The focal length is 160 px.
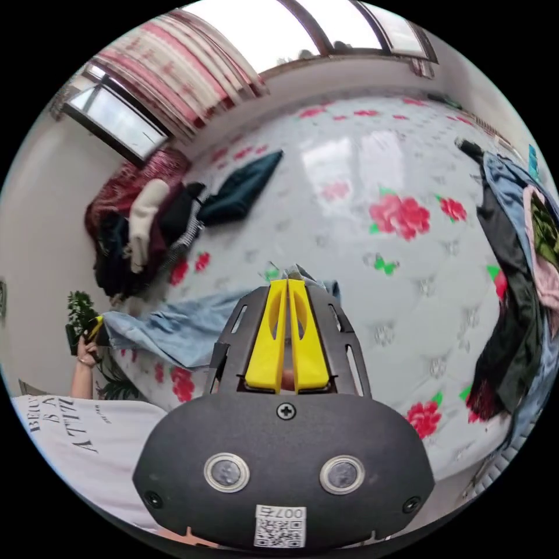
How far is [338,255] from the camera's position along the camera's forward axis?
29.0 cm

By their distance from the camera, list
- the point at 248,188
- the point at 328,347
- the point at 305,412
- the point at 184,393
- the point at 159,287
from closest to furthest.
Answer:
the point at 305,412
the point at 328,347
the point at 184,393
the point at 248,188
the point at 159,287

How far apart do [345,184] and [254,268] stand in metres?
0.305

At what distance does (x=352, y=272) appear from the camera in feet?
0.880

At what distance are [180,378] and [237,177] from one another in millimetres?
685

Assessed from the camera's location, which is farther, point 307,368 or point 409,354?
point 409,354

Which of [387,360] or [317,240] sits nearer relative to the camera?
[387,360]

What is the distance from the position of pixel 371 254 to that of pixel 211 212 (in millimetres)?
460

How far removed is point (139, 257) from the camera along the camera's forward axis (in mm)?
480

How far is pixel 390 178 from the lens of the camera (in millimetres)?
291

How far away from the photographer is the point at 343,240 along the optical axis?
295mm

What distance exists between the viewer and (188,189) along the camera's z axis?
568 millimetres

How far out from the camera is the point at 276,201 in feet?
1.365

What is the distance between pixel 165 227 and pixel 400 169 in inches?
29.25

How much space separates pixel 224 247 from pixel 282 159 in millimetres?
393

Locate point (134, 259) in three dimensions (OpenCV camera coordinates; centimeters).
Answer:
(-57.4, -10.2, 48.5)

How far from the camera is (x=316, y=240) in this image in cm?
32.1

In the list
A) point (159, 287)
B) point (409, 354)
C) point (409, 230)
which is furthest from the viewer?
point (159, 287)

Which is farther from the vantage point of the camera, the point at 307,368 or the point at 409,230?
the point at 409,230

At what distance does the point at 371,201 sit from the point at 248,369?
38.1 centimetres

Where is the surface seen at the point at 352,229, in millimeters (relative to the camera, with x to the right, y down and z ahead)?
(142, -111, 294)

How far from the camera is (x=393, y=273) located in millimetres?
236

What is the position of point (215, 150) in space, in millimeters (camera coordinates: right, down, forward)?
(-519, -1074, 974)
